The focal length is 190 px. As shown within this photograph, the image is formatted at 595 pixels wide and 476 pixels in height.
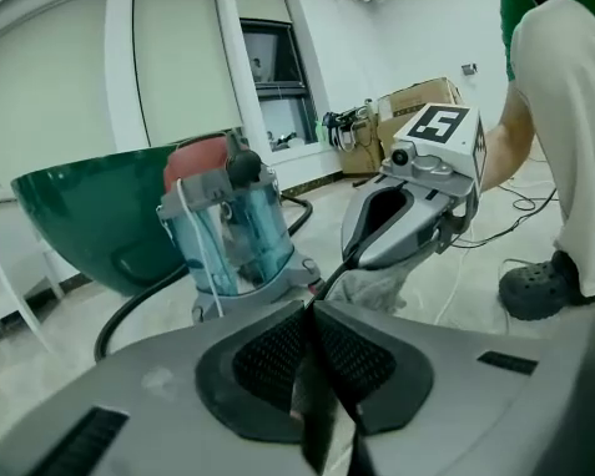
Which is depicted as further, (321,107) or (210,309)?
(321,107)

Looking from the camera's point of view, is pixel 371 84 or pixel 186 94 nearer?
pixel 186 94

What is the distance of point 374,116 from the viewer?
4.013 feet

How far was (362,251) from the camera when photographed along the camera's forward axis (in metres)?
0.149

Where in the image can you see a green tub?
[89, 216]

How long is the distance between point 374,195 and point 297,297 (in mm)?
402

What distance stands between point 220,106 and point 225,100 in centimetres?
7.4

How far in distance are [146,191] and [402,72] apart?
10.067 ft

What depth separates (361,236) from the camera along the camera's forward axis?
0.164 m

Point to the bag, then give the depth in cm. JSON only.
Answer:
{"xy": [373, 289], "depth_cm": 13.7}

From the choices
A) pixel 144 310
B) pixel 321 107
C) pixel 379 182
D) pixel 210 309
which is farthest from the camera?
pixel 321 107

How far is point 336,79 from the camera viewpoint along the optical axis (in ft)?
4.981

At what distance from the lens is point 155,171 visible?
23.34 inches

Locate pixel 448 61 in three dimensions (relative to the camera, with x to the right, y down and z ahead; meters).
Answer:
(1.814, -2.032, 1.249)

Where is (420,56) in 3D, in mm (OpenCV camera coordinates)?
(1579, -2249, 1442)

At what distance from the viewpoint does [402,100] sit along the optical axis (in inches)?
38.15

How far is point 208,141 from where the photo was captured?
1.098ft

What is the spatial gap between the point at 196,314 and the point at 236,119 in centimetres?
154.5

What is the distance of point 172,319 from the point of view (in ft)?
1.748
